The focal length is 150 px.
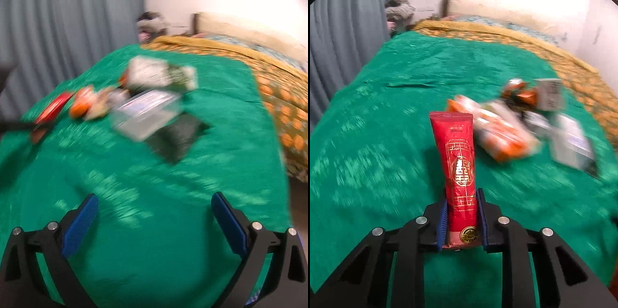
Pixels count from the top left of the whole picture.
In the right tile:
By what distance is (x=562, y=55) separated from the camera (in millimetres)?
814

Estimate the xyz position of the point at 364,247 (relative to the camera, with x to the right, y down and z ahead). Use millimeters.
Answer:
(-49, 45, 47)

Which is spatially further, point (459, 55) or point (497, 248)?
point (459, 55)

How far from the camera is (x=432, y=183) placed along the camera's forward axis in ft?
0.465

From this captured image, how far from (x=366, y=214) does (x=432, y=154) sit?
100mm

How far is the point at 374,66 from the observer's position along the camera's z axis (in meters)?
0.303

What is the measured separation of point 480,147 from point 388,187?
113mm

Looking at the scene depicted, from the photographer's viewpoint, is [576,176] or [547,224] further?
[576,176]

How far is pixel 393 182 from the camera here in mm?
137

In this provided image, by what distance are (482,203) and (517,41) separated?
101.7cm

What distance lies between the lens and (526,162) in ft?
0.549

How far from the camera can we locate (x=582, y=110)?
286 millimetres

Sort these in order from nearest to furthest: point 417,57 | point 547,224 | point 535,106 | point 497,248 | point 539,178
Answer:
1. point 497,248
2. point 547,224
3. point 539,178
4. point 535,106
5. point 417,57

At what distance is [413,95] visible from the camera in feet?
0.736

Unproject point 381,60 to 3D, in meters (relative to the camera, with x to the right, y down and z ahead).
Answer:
(-0.245, -0.284, 0.318)

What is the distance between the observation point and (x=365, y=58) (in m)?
0.864

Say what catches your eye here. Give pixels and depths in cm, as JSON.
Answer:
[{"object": "red wrapper", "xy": [460, 170], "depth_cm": 10.2}]

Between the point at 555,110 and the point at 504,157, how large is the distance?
0.110 metres
